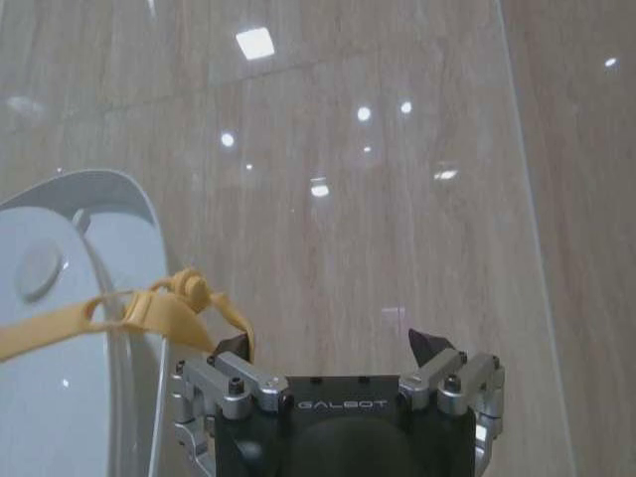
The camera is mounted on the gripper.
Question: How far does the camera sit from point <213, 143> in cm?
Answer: Roughly 52.8 cm.

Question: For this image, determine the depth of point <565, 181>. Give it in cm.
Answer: Roughly 32.4 cm.

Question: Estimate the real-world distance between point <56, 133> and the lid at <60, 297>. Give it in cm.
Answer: Roughly 56.1 cm.

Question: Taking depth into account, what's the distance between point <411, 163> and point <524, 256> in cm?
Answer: Roughly 16.5 cm.

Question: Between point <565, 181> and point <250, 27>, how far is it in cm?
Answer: Roughly 48.8 cm.

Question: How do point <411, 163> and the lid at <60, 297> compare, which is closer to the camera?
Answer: The lid at <60, 297>.

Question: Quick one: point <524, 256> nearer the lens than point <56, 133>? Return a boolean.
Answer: True

